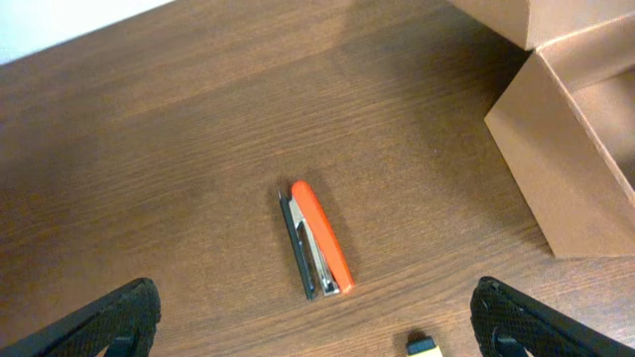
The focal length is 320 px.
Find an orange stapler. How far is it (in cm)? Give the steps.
Pixel: (305, 217)
Endpoints: (294, 183), (331, 294)
Apparent size = sqrt((331 - 294)^2 + (294 - 183)^2) = 117 px
Real size: about 10.0 cm
Depth = focal length * real size / apparent size = 320 * 10.0 / 117 = 27.4 cm
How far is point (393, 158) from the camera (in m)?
0.306
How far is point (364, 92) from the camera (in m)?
0.329
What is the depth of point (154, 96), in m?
0.371
